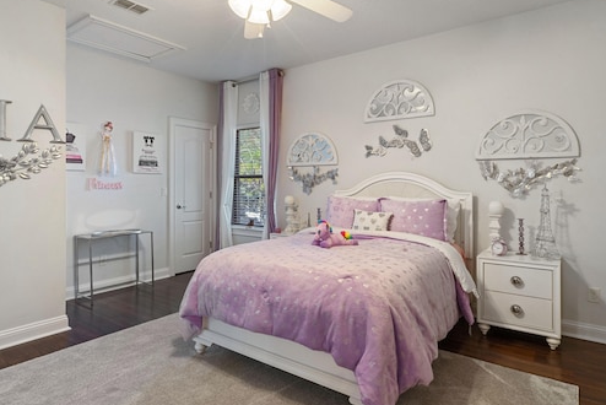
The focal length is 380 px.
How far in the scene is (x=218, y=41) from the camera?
384cm

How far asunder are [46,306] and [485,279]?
3.61 meters

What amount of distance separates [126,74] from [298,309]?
3.79 meters

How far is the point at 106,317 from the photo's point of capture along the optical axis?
11.5ft

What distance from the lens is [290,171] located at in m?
4.83

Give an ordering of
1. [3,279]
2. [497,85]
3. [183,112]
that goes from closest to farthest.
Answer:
[3,279] → [497,85] → [183,112]

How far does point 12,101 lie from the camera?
9.41 feet

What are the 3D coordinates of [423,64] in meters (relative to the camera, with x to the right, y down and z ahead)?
(1.22, -1.40, 3.79)

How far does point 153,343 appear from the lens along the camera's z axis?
2.94m

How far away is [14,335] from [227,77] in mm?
3812

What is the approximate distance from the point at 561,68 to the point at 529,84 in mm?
244

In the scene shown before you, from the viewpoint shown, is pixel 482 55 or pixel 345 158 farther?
pixel 345 158

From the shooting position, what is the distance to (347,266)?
2295 mm

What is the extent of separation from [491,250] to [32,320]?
381 centimetres

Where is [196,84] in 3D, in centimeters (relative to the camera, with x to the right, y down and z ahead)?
(-153, -171, 529)

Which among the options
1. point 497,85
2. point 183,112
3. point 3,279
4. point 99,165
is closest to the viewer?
point 3,279

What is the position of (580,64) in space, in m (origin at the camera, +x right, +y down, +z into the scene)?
(2.24, -1.12, 3.04)

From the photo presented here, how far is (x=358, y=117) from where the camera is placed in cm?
424

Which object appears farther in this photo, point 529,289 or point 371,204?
point 371,204

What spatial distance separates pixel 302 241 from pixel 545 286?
1.86m

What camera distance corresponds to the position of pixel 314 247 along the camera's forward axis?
297 centimetres

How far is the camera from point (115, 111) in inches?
172

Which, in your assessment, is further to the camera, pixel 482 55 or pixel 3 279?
pixel 482 55
